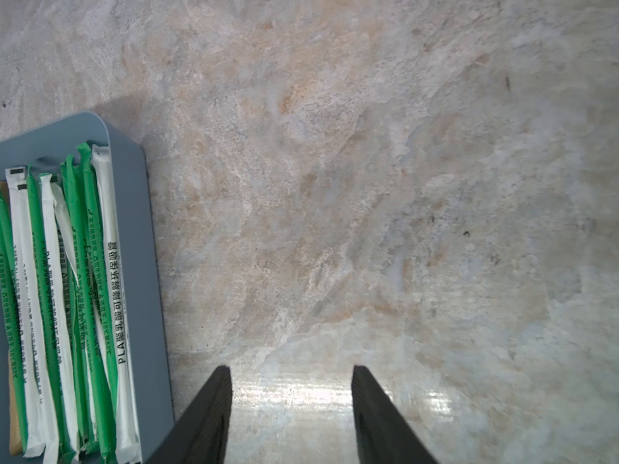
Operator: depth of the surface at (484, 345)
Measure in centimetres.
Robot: ~17.0 centimetres
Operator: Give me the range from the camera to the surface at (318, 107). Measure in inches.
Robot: ~7.8 inches
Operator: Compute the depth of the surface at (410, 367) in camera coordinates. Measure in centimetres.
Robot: ~17.8 centimetres
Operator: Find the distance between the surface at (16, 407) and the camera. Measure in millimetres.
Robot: ~231 millimetres
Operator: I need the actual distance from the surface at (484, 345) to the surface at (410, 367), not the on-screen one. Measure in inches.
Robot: ~1.9 inches
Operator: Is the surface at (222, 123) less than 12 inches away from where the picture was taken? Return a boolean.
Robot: true
